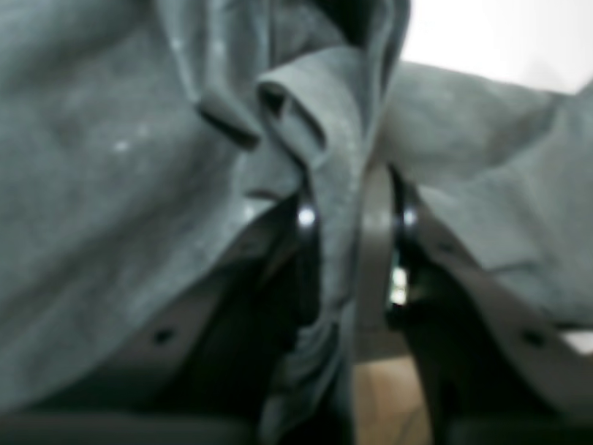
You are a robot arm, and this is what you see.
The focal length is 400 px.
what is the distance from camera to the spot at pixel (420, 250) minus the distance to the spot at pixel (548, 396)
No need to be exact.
33 mm
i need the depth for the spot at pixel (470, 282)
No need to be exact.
72 mm
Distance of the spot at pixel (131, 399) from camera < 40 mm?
no
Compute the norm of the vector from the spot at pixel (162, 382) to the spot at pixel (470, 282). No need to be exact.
54 mm
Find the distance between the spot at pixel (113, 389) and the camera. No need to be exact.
56 mm
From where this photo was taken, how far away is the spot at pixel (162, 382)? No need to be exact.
56 mm
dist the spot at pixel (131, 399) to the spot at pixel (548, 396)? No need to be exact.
54 mm
